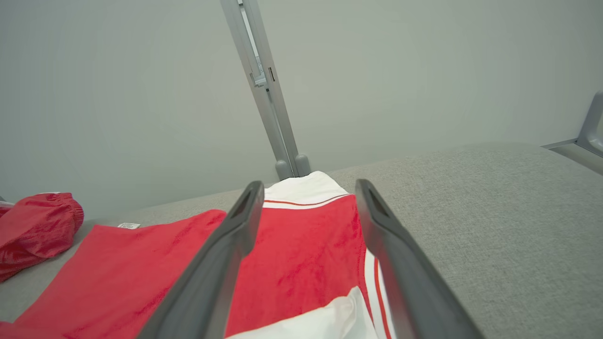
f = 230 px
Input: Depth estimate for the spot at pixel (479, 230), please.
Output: 22.5 centimetres.
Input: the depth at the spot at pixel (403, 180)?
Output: 31.8 centimetres.
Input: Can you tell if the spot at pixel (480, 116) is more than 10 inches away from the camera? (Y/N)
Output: Y.
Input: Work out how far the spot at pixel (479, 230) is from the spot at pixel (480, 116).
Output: 53.9 centimetres.
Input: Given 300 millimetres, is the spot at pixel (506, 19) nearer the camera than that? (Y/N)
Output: N.
